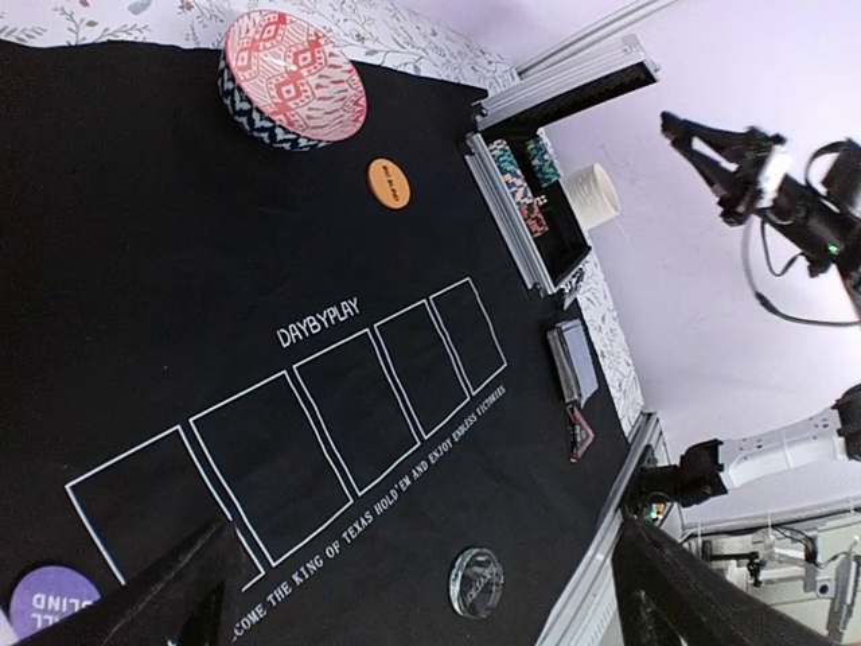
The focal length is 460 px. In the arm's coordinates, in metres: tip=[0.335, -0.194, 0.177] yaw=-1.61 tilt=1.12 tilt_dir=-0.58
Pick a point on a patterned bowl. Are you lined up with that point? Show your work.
Patterned bowl: pixel (288, 86)
Going straight down, the gripper lands at: (188, 515)
Error right in the picture ~ 0.002 m
Error up in the picture ~ 0.305 m
Picture right, in the arm's axes = (cos(yaw), sin(yaw)) = (cos(-1.61), sin(-1.61)) = (-0.039, -0.999)
Picture up, in the arm's axes = (-sin(yaw), cos(yaw)) = (0.999, -0.039)
Move = error right * picture right + error up * picture up = 0.002 * (-0.039, -0.999) + 0.305 * (0.999, -0.039) = (0.305, -0.014) m
Target = tip + move = (0.335, -0.194) + (0.305, -0.014) = (0.640, -0.208) m
Distance to move = sqrt(0.305**2 + (-0.014)**2) = 0.305 m
Lined up (within 0.02 m)? 0.305 >= 0.02, so no
